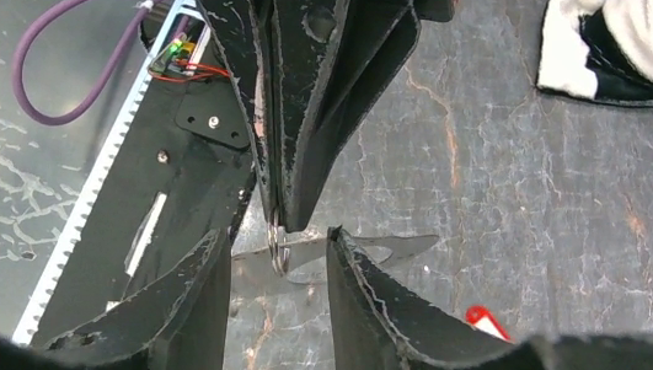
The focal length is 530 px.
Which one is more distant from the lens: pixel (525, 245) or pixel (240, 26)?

Pixel (525, 245).

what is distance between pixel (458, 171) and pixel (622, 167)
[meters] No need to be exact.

0.16 m.

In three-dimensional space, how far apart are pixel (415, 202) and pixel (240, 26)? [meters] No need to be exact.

0.36 m.

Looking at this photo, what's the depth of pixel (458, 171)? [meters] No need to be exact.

0.49 m.

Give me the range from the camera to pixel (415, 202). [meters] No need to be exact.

0.47 m.

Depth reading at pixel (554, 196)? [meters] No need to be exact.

0.49 m.

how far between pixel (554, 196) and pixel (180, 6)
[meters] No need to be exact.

0.38 m.

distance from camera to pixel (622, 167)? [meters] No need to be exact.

0.51 m.

